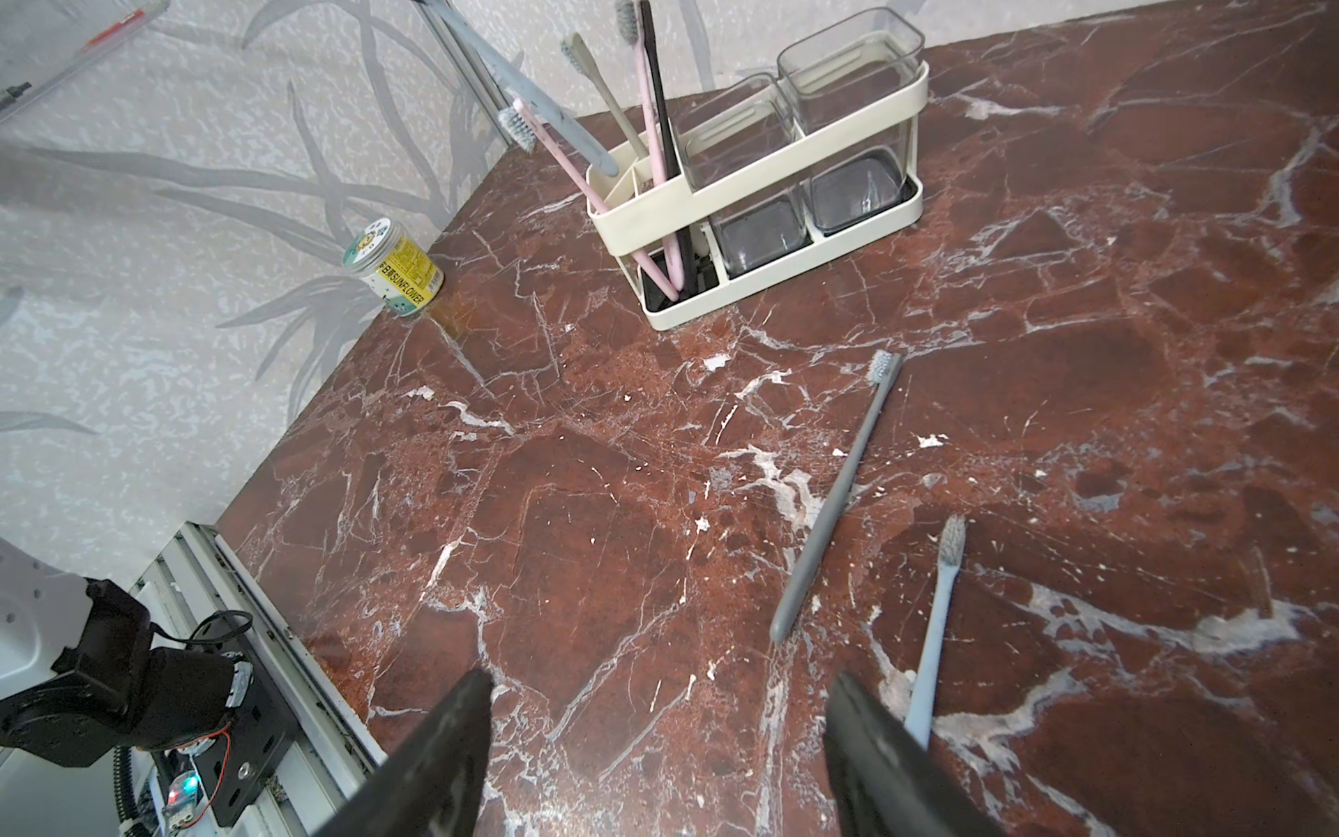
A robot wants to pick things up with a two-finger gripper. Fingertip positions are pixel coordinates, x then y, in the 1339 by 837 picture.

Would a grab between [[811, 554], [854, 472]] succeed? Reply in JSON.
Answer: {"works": false, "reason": "too_narrow"}

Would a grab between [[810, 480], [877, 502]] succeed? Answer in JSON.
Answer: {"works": true}

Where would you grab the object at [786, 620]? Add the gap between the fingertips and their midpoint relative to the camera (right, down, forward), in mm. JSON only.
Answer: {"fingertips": [[818, 478], [871, 497]], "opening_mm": 31, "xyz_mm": [114, 37, 280]}

